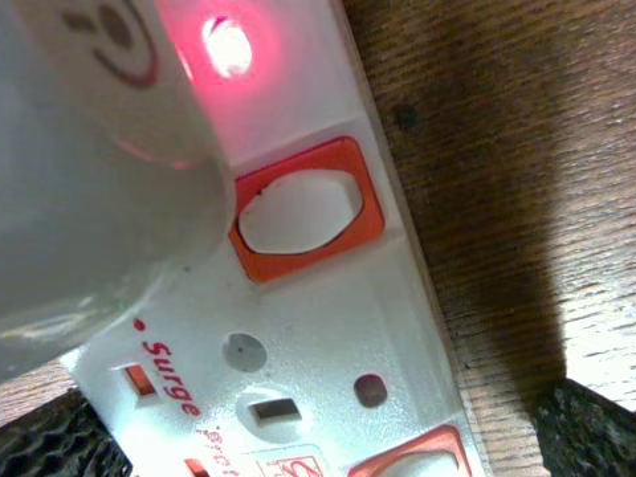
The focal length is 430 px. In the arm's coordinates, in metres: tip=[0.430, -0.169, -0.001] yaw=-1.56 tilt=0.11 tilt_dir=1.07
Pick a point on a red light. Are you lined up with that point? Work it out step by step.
Red light: pixel (225, 39)
Going straight down, the gripper lands at: (339, 394)
Error right in the picture ≈ -0.013 m
Error up in the picture ≈ 0.070 m
Picture right, in the arm's axes = (cos(yaw), sin(yaw)) = (cos(-1.56), sin(-1.56)) = (0.011, -1.000)
Picture up, in the arm's axes = (-sin(yaw), cos(yaw)) = (1.000, 0.011)
Move = error right × picture right + error up × picture up = -0.013 × (0.011, -1.000) + 0.070 × (1.000, 0.011) = (0.070, 0.014) m
New position = tip + move = (0.430, -0.169) + (0.070, 0.014) = (0.500, -0.155) m
Length of the move = √(0.070² + 0.014²) = 0.071 m
Lined up (within 0.02 m)? 0.071 ≥ 0.02, so no
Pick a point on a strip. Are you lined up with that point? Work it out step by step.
Strip: pixel (317, 444)
Going straight down, the gripper lands at: (339, 394)
Error right in the picture ≈ -0.002 m
Error up in the picture ≈ 0.006 m (measured parallel to the ground, though from here the point appears below the landing spot)
Picture right, in the arm's axes = (cos(yaw), sin(yaw)) = (cos(-1.56), sin(-1.56)) = (0.011, -1.000)
Picture up, in the arm's axes = (-sin(yaw), cos(yaw)) = (1.000, 0.011)
Move = error right × picture right + error up × picture up = -0.002 × (0.011, -1.000) + 0.006 × (1.000, 0.011) = (0.006, 0.002) m
New position = tip + move = (0.430, -0.169) + (0.006, 0.002) = (0.436, -0.167) m
Length of the move = √(0.006² + 0.002²) = 0.006 m
Lined up (within 0.02 m)? 0.006 < 0.02, so yes
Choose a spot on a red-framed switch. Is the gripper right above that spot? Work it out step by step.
Red-framed switch: pixel (305, 211)
Going straight down, the gripper lands at: (339, 394)
Error right in the picture ≈ -0.003 m
Error up in the picture ≈ 0.048 m
Picture right, in the arm's axes = (cos(yaw), sin(yaw)) = (cos(-1.56), sin(-1.56)) = (0.011, -1.000)
Picture up, in the arm's axes = (-sin(yaw), cos(yaw)) = (1.000, 0.011)
Move = error right × picture right + error up × picture up = -0.003 × (0.011, -1.000) + 0.048 × (1.000, 0.011) = (0.048, 0.004) m
New position = tip + move = (0.430, -0.169) + (0.048, 0.004) = (0.478, -0.165) m
Length of the move = √(0.048² + 0.004²) = 0.048 m
Lined up (within 0.02 m)? 0.048 ≥ 0.02, so no
